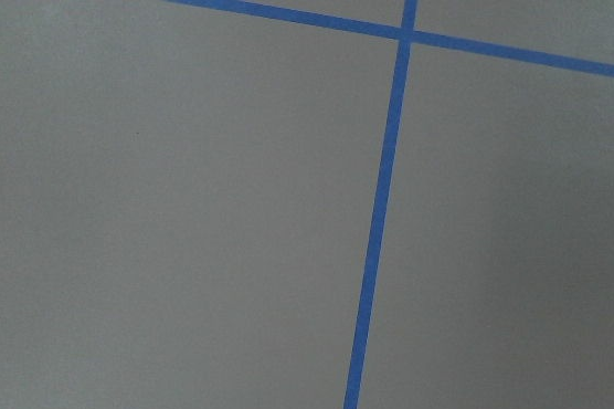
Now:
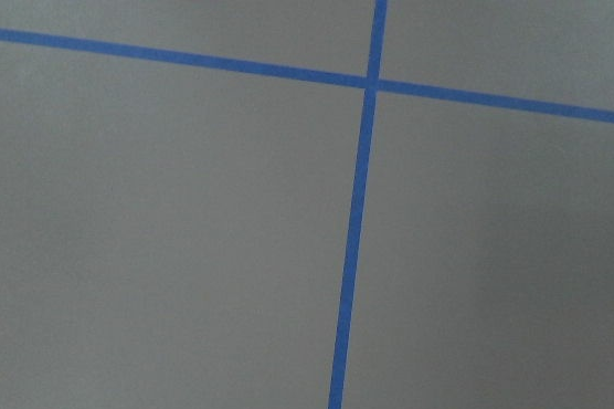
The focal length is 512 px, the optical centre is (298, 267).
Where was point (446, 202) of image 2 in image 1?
[478, 160]
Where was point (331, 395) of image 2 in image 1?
[354, 350]
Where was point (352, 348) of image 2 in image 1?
[376, 305]
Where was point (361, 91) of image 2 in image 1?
[395, 42]
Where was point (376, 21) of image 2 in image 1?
out of view
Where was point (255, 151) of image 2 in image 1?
[284, 101]
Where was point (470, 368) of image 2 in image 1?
[495, 329]
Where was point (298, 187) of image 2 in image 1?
[327, 139]
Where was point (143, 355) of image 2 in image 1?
[165, 304]
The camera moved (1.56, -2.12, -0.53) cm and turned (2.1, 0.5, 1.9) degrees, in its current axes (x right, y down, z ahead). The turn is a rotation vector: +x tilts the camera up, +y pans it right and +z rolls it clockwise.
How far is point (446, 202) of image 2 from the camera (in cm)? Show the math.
Match in image 1: (478, 160)
Lens distortion: small
With the camera's turn undone = (478, 160) rotated by (-2.1, -0.5, -1.9) degrees = (468, 174)
Disparity in y = 174 - 202 = -28 px
Pixels from centre = 174 - 267 = -93 px
Depth = (focal length * move down - pixels from centre * move ahead) / disparity = (512 * (-2.12) - (-93) * (-0.53)) / (-28) = (-1085.44 - 49.29) / (-28) = -1134.73 / (-28) = 40.5 cm
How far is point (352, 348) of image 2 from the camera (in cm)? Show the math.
Match in image 1: (376, 305)
Lens distortion: small
With the camera's turn undone = (376, 305) rotated by (-2.1, -0.5, -1.9) degrees = (373, 321)
Disparity in y = 321 - 348 = -27 px
Pixels from centre = 321 - 267 = 54 px
Depth = (focal length * move down - pixels from centre * move ahead) / disparity = (512 * (-2.12) - 54 * (-0.53)) / (-27) = (-1085.44 - (-28.62)) / (-27) = -1056.82 / (-27) = 39.1 cm
